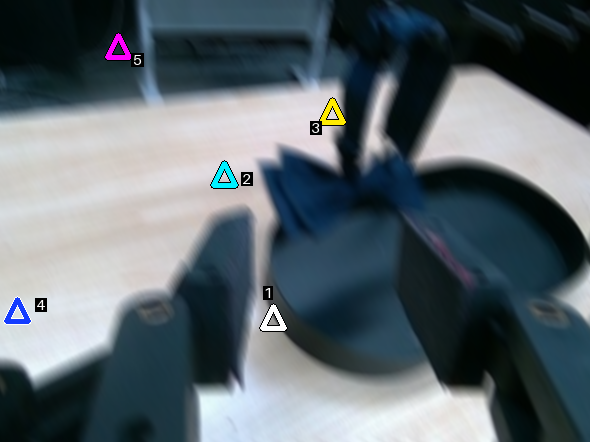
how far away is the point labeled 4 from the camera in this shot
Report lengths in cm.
25.1
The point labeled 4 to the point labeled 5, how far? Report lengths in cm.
184.0
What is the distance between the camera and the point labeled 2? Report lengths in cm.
38.0
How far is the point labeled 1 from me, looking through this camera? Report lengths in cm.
28.0
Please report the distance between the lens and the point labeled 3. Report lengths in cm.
50.2
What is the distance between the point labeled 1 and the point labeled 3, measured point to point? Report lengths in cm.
30.8
